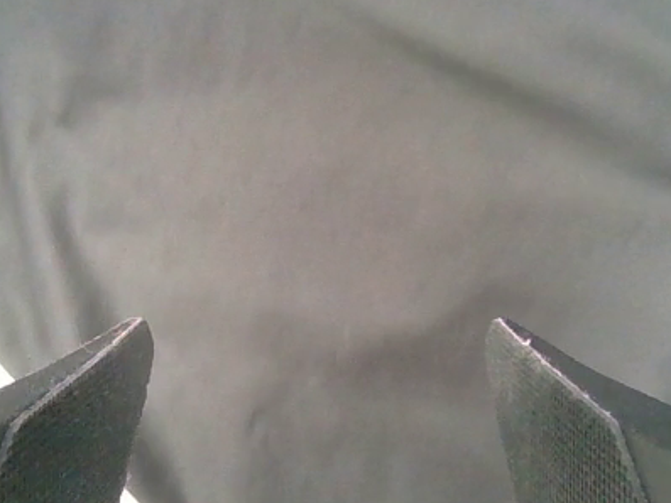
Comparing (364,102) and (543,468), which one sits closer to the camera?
(543,468)

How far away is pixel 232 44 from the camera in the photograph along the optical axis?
0.713 feet

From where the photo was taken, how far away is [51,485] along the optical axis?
9.6cm

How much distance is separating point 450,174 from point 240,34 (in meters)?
0.082

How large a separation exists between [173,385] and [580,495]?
16.2 cm

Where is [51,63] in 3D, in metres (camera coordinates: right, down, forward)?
(-0.101, -0.067, 0.233)

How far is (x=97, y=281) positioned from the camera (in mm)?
233

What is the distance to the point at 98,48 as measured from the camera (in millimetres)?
228

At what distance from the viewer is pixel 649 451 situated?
79 mm

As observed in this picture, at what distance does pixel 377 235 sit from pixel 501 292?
0.042m

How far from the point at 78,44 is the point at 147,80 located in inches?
1.18

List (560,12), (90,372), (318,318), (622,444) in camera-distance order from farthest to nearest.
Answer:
(318,318) > (560,12) > (90,372) > (622,444)

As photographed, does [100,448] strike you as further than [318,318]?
No

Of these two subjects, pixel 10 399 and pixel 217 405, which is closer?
pixel 10 399

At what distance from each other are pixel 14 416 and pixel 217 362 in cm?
13.7

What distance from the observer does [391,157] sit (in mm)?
208

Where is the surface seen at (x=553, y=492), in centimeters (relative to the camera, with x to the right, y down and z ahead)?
(3.5, 3.9, 10.8)

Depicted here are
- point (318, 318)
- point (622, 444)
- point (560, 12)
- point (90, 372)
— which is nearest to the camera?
point (622, 444)

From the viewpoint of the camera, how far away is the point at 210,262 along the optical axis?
0.736ft

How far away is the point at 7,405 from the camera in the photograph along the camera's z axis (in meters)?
0.094

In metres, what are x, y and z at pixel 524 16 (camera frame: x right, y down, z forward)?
(0.056, -0.070, 0.196)

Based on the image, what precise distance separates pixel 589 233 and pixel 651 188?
21 millimetres

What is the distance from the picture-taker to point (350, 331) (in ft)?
0.706
